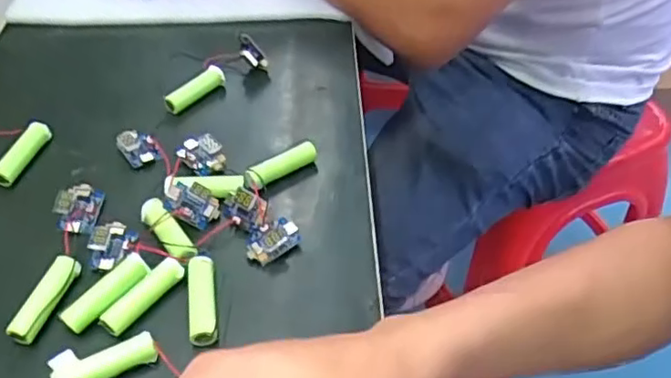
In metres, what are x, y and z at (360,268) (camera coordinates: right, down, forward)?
(0.015, 0.047, 0.363)

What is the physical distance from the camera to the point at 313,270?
1.195 ft

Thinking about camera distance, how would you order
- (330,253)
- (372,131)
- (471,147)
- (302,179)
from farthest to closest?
(372,131), (471,147), (302,179), (330,253)

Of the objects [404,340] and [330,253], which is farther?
[330,253]

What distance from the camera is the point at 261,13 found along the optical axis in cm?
56.2

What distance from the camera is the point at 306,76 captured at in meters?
0.492

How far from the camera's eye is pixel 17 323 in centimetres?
32.4

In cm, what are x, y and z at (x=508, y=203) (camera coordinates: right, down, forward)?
(20.4, 1.7, 72.3)

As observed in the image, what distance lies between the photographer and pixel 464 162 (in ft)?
2.229

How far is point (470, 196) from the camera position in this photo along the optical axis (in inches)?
26.64

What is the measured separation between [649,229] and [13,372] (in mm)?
363

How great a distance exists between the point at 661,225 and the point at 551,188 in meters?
0.397

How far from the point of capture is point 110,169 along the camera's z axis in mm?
417

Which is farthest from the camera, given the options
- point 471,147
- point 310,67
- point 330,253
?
point 471,147

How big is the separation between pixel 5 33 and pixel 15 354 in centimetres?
32.7

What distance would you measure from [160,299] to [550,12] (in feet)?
1.718

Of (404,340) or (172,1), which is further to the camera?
(172,1)

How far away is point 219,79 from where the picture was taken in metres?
0.464

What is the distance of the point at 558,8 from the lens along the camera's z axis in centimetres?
65.6

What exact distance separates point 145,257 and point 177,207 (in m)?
0.040

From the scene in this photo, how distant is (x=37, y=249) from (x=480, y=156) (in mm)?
471

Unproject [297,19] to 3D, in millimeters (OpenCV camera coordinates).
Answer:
(-33, -149, 542)

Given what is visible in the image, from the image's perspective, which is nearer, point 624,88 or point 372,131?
point 624,88
